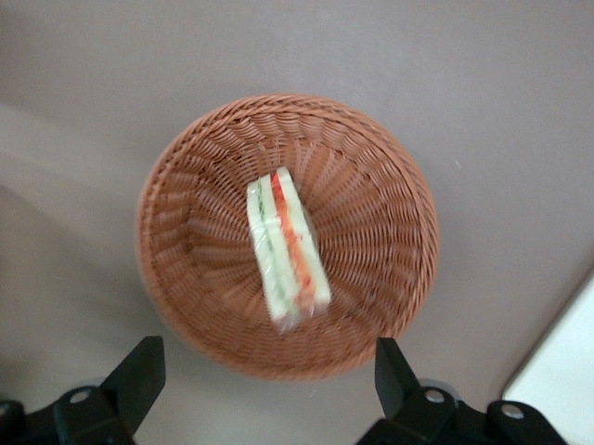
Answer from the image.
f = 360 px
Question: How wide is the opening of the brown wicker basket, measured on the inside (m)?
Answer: 0.276

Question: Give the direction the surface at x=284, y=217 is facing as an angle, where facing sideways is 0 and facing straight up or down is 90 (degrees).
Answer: 35

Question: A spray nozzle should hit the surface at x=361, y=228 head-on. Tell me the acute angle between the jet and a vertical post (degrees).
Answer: 3

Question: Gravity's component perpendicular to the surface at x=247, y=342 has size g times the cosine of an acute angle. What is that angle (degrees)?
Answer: 62

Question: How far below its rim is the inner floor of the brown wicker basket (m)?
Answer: 0.045

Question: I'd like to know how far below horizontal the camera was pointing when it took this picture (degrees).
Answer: 74

